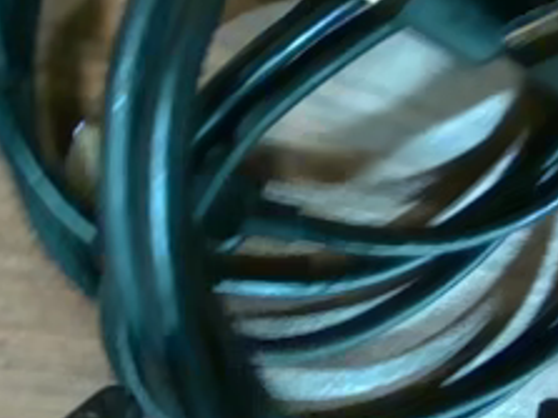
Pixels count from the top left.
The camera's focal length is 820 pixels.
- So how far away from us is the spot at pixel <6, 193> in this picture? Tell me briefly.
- The estimated depth of the spot at pixel <6, 193> from the camera is 0.134m.
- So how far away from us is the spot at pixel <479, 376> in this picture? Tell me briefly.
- The estimated depth of the spot at pixel <479, 376> from the camera is 0.183m.
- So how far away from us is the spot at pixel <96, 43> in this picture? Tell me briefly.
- The estimated depth of the spot at pixel <96, 43> from the camera is 0.126m.
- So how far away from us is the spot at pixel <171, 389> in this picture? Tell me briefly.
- The estimated depth of the spot at pixel <171, 389> from the camera is 0.099m.
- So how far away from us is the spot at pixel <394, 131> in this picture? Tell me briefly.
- The estimated depth of the spot at pixel <394, 131> from the camera is 0.151m.
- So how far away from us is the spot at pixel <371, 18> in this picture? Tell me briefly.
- The estimated depth of the spot at pixel <371, 18> from the camera is 0.114m.
